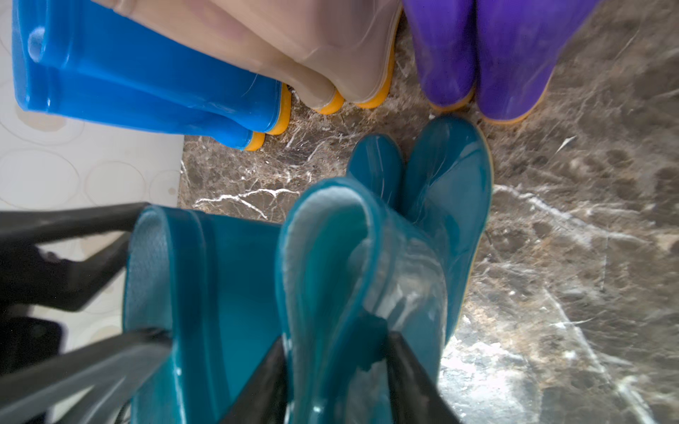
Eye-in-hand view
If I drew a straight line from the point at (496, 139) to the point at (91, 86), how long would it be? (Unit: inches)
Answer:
16.8in.
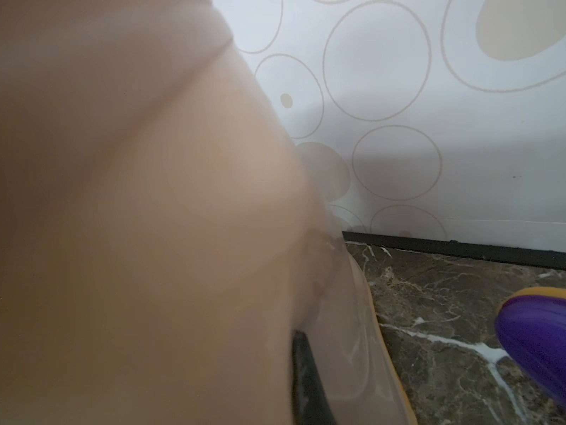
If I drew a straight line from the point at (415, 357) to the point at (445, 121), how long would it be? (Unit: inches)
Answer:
8.7in.
